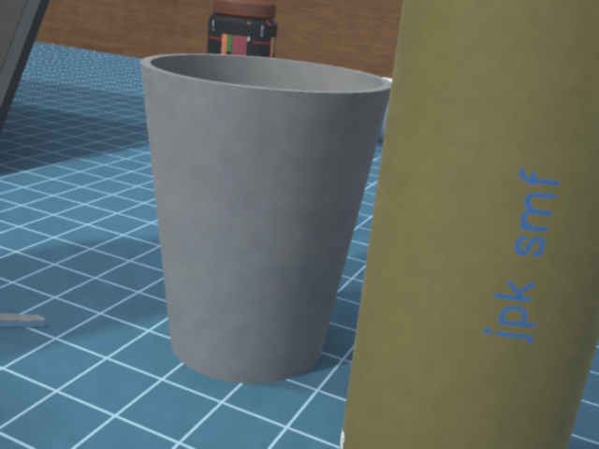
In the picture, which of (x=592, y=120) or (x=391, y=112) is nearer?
(x=592, y=120)

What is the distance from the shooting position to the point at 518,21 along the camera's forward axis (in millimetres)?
107

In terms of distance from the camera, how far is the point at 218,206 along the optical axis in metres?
0.192

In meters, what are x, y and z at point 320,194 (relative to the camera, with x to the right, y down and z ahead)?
(0.006, -0.009, 0.194)

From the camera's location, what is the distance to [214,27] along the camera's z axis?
0.629 m

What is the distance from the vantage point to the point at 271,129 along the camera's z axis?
0.180 meters

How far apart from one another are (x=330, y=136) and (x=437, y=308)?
0.074 meters

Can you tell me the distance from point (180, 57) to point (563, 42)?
15.3 centimetres

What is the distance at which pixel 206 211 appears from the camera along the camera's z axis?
194 mm

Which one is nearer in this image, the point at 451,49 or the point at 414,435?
the point at 451,49

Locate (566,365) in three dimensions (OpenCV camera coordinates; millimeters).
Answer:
(53, 28, 130)

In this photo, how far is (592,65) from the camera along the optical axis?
0.107m

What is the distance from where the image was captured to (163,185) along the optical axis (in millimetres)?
203

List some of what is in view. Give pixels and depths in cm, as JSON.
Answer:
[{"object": "cup", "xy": [256, 203], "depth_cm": 19.0}]

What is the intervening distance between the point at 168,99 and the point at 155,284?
0.384 feet

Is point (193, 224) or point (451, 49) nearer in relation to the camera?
point (451, 49)

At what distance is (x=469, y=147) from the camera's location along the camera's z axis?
0.117m
